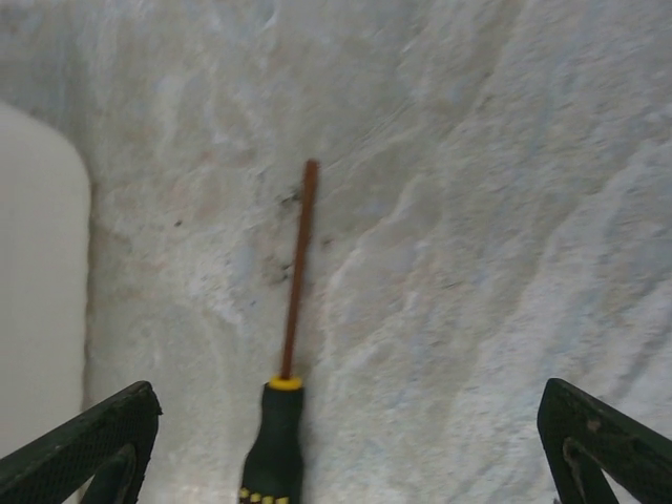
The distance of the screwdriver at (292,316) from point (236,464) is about 7.5 cm.
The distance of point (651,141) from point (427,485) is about 16.9 cm.
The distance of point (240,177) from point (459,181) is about 10.0 cm.
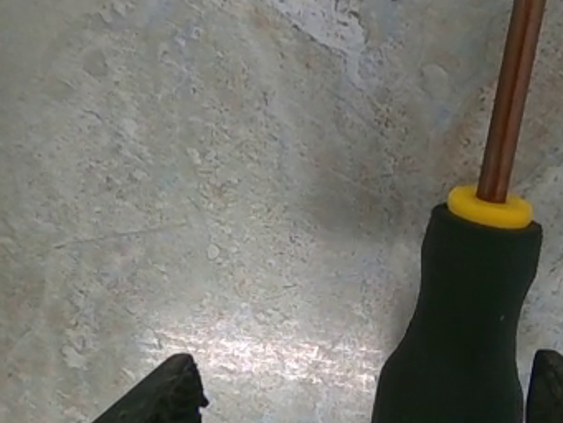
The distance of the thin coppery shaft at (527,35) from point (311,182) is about 4.7 cm.
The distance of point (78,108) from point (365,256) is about 6.3 cm.
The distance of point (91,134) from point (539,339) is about 9.4 cm.
